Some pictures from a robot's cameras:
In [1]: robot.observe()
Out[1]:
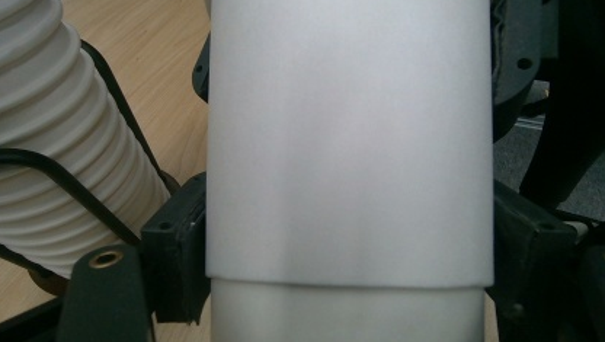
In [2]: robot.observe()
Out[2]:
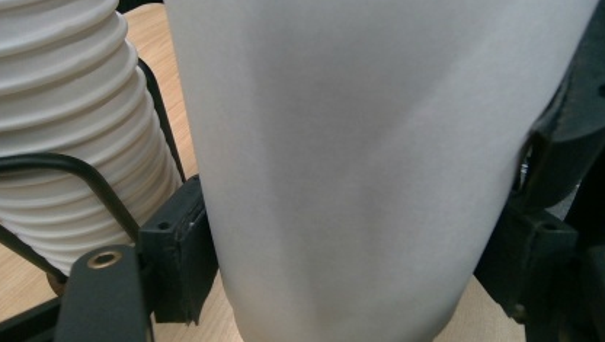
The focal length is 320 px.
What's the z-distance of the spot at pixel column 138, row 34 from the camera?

The camera is 47.9 centimetres from the spot at pixel column 138, row 34.

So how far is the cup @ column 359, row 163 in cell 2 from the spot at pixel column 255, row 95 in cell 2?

They're about 1.8 centimetres apart.

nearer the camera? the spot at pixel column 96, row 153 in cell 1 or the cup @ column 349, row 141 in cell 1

The cup @ column 349, row 141 in cell 1 is closest.

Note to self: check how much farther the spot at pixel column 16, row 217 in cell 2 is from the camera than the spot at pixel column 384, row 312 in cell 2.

by 7.5 centimetres

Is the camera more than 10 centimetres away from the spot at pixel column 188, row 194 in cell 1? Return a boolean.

False

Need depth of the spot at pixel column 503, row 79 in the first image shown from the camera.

Somewhere near 7.5 centimetres.

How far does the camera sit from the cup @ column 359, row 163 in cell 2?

Depth: 4.7 centimetres.

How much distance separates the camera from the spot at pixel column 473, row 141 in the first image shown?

Its depth is about 6.3 centimetres.

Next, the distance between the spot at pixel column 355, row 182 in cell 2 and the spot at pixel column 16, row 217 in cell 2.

I'd say 16.7 centimetres.

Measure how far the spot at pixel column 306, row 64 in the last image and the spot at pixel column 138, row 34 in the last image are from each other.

About 54.1 centimetres.

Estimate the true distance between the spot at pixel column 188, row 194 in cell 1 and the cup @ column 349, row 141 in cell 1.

It's about 4.7 centimetres.

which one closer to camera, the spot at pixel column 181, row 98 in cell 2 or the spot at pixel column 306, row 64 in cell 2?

Pretty sure it's the spot at pixel column 306, row 64 in cell 2.

